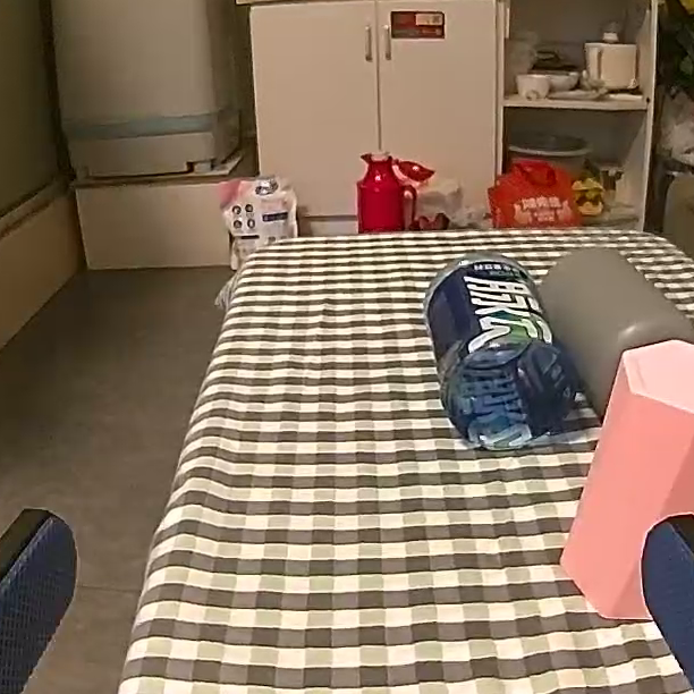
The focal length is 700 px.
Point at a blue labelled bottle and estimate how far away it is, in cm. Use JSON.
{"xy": [501, 356], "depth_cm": 32.3}
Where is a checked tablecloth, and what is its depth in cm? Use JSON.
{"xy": [382, 678], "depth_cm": 22.7}
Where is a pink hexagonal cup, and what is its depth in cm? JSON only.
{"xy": [661, 473], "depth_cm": 21.8}
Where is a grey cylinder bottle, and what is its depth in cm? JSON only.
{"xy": [609, 322], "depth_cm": 34.9}
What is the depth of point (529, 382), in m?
0.33
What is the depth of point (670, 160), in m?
2.19
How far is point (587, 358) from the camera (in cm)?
35.1
